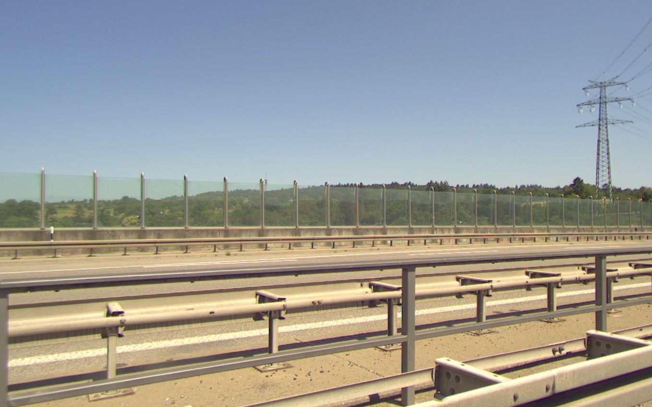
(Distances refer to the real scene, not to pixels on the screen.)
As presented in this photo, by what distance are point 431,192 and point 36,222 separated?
22213 mm

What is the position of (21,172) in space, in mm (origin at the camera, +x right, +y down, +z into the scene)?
(-12606, -1250, 19536)

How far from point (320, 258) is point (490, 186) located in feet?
69.3

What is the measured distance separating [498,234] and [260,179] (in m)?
18.7

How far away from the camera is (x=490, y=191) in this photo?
34267mm

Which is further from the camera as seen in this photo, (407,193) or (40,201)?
(407,193)

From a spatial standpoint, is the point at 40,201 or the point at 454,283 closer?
the point at 454,283

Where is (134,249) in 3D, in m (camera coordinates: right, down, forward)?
(-8.67, 2.00, 21.37)

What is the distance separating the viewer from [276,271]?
13075 mm

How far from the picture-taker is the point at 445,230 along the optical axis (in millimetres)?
31434

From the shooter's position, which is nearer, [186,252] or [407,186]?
[186,252]

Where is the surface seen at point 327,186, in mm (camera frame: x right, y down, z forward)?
(92, -899, 26875)

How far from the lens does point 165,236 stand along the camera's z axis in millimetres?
21102

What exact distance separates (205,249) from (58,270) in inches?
331

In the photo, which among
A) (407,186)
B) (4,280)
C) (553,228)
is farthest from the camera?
(553,228)

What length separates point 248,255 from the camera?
19.8m

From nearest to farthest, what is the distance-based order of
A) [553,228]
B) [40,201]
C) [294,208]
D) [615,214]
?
1. [40,201]
2. [294,208]
3. [553,228]
4. [615,214]

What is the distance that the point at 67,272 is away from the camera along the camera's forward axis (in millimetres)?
13034

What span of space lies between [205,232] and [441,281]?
1906 cm

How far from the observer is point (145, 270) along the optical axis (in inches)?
536

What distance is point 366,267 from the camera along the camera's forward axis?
14.1 meters

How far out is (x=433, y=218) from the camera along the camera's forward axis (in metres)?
31.3

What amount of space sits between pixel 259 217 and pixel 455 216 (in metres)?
14.4
